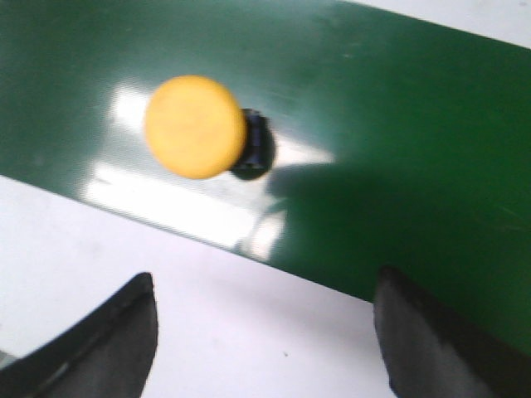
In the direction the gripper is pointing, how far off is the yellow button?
4.4 centimetres
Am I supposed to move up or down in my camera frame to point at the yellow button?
up
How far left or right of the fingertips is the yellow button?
2.7 centimetres to the left
